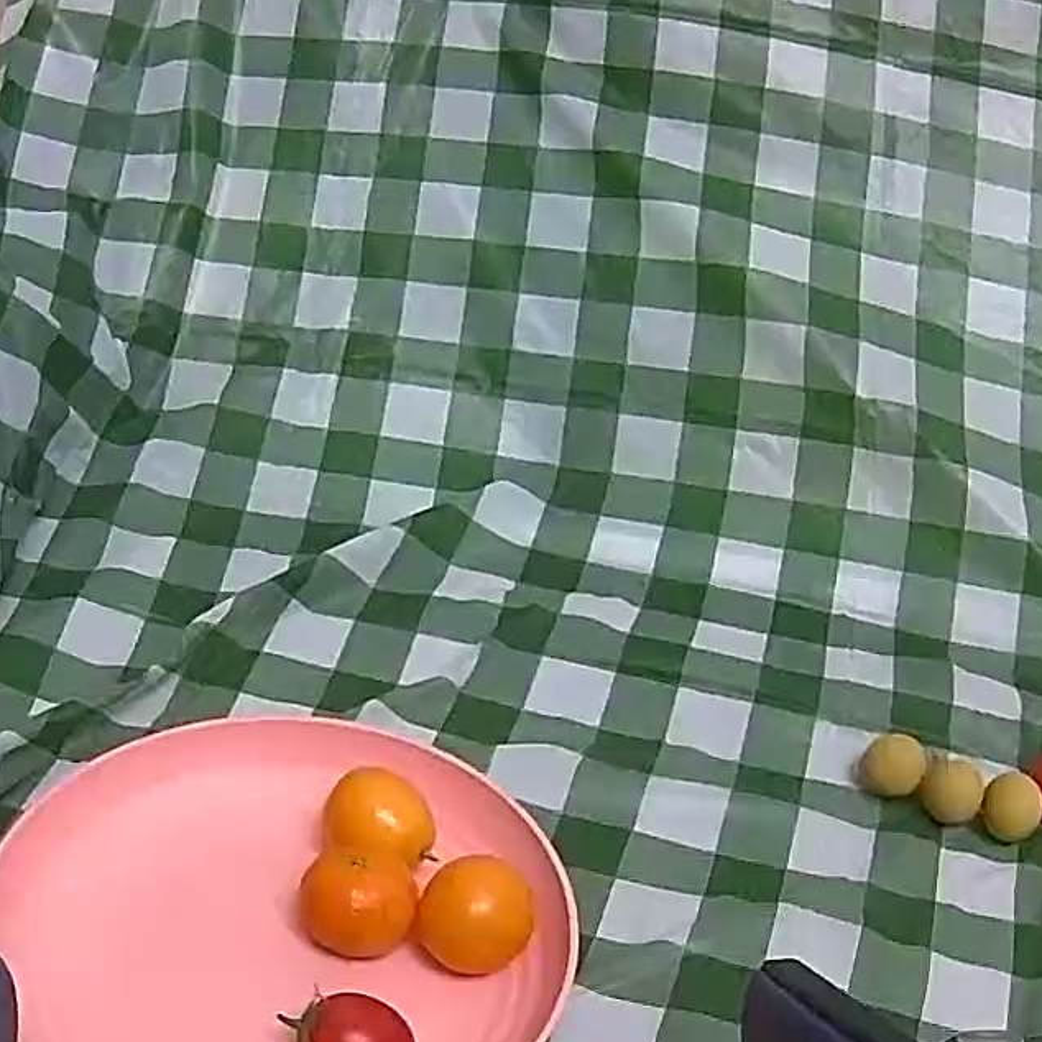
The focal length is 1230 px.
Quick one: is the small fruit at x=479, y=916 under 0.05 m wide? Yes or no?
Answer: Yes
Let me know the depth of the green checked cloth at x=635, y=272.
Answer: 0.613 m
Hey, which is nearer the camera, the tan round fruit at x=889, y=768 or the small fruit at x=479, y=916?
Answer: The small fruit
